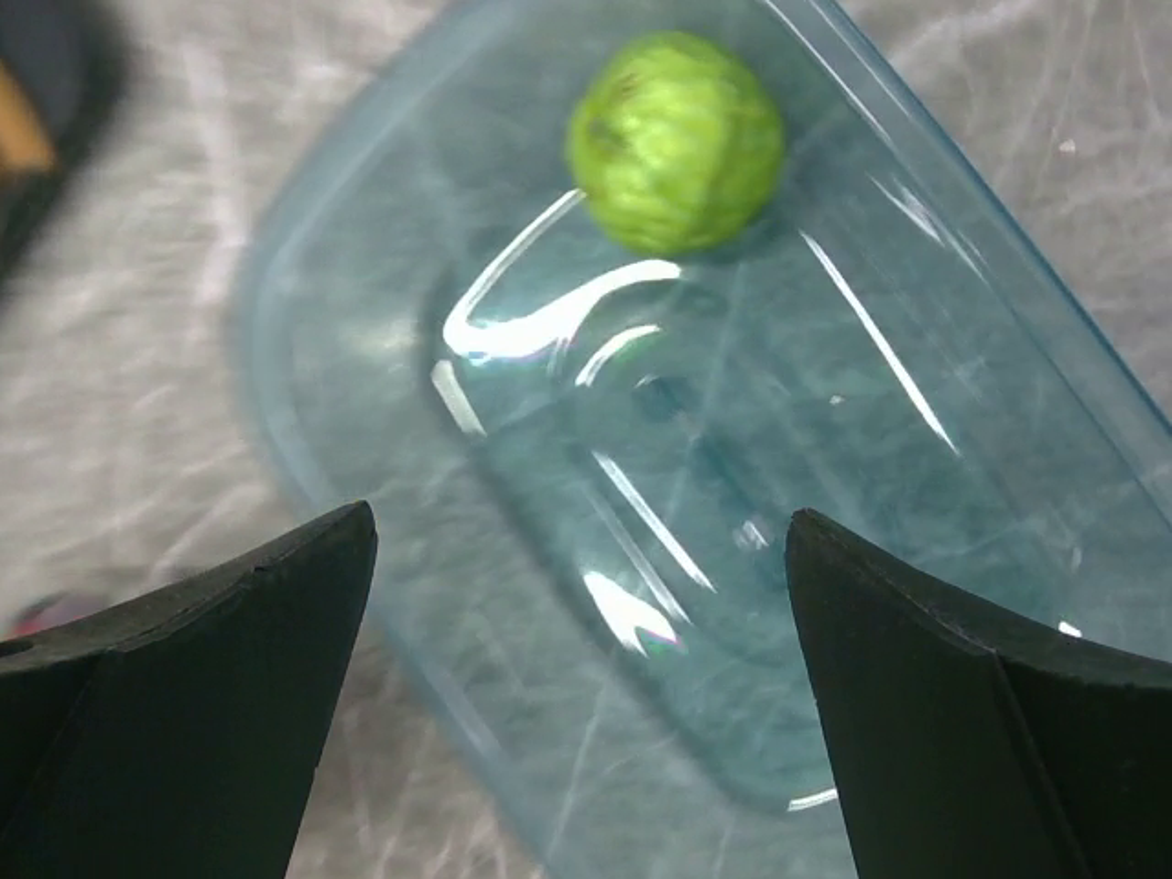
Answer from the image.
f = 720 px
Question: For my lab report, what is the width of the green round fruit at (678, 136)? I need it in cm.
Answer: That'd be about 6.9 centimetres.

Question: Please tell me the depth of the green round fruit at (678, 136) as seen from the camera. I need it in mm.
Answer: The depth is 222 millimetres.

